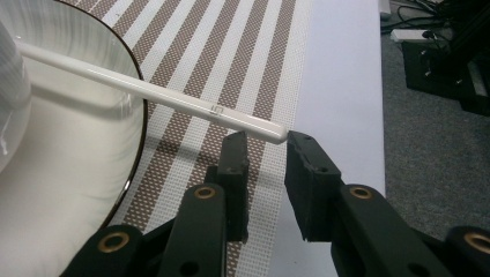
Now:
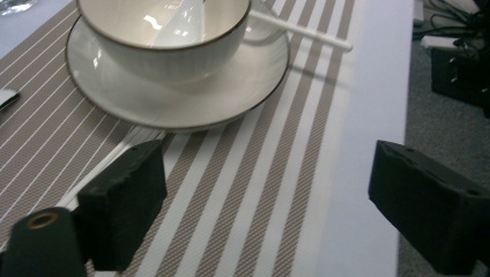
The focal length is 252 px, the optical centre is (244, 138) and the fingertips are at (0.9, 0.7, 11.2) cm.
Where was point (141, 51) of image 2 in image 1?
out of view
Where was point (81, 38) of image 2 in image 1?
out of view
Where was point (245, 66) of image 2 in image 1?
[79, 162]
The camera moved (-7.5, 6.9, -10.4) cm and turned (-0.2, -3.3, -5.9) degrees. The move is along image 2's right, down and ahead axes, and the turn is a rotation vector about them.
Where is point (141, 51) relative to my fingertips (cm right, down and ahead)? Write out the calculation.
In image 1: out of view, so can't triangulate
Depth ≈ 14.5 cm
Right of the camera = (x − centre x) × depth / focal length = (141 − 244) × 14.5 / 252 = -5.9 cm
Down from the camera = (y − centre y) × depth / focal length = (51 − 138) × 14.5 / 252 = -5.0 cm
Offset = (right, down, depth) − fingertips = (-5.9, -5.0, 14.5) − (0.9, 0.7, 11.2) = (-6.8, -5.7, 3.3) cm
If I closed now, would that point be between the fingertips? no
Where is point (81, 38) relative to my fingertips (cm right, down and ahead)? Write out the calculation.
In image 1: out of view, so can't triangulate
Depth ≈ 20.5 cm
Right of the camera ≈ -13.4 cm
Down from the camera ≈ -8.2 cm
Offset = (right, down, depth) − fingertips = (-13.4, -8.2, 20.5) − (0.9, 0.7, 11.2) = (-14.3, -8.9, 9.3) cm
If I closed now, would that point be between the fingertips? no
